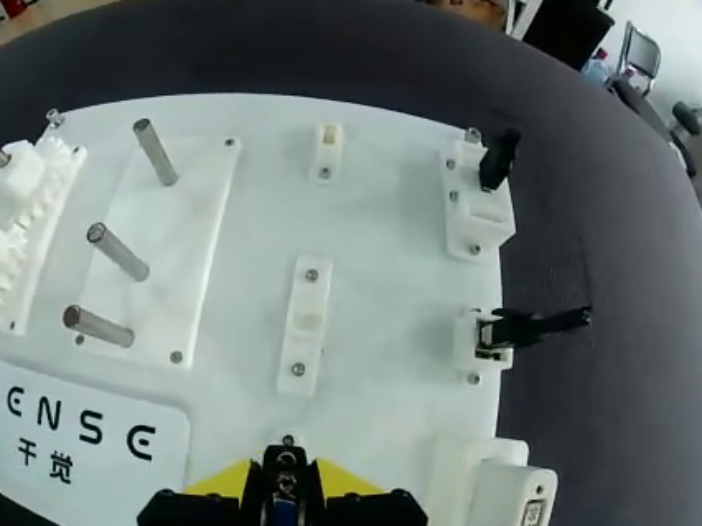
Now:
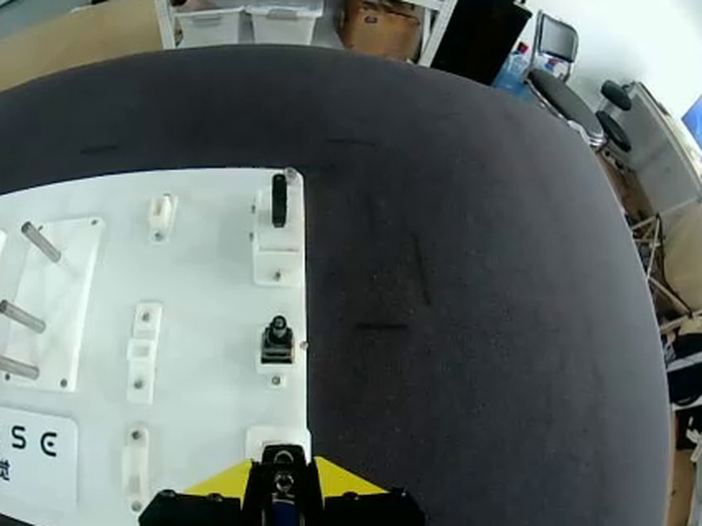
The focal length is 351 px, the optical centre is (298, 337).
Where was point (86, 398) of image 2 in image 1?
[207, 381]
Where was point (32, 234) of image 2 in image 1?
[146, 137]
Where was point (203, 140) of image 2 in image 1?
[357, 79]
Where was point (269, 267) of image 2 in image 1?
[465, 238]
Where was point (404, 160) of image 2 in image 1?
[562, 150]
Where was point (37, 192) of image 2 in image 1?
[135, 105]
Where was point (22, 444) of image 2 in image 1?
[96, 437]
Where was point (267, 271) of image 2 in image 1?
[463, 241]
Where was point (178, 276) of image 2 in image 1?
[353, 229]
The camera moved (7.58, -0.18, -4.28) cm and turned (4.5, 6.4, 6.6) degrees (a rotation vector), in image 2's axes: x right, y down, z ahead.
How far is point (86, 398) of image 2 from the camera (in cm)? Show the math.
Same point in image 1: (207, 381)
Lens distortion: too large to triangulate
Estimated depth ≈ 17.9 cm
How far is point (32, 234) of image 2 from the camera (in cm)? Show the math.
Same point in image 1: (146, 137)
Lens distortion: too large to triangulate
Estimated depth ≈ 15.7 cm
